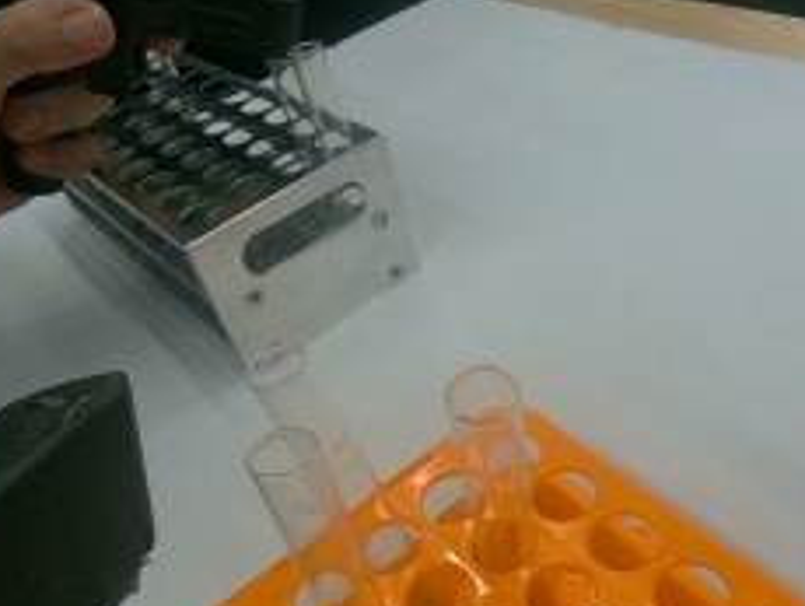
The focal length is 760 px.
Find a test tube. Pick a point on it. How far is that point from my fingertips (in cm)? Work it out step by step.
Where the fingertips would meet: pixel (528, 460), depth ≈ 11.2 cm
Test tube: pixel (292, 478), depth ≈ 14.6 cm
Ahead = object depth - fingertip depth = 14.6 - 11.2 = 3.4 cm
Right of the fingertips ≈ -4.2 cm
Down from the fingertips ≈ 0.6 cm
Straight-line distance = √(ahead² + right² + down²) = √(3.4² + (-4.2)² + 0.6²) = 5.4 cm
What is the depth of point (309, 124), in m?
0.335
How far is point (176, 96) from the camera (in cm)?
41.2
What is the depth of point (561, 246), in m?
0.375
